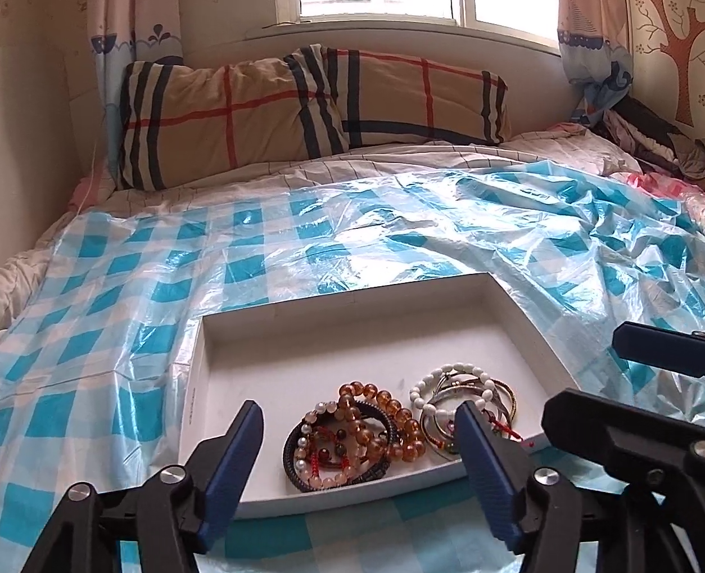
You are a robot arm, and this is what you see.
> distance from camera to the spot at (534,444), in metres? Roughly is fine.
0.19
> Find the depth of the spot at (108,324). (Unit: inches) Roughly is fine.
14
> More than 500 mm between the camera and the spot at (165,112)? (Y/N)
Y.
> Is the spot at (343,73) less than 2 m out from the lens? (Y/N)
Y.
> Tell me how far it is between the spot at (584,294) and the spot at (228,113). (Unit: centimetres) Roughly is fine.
87
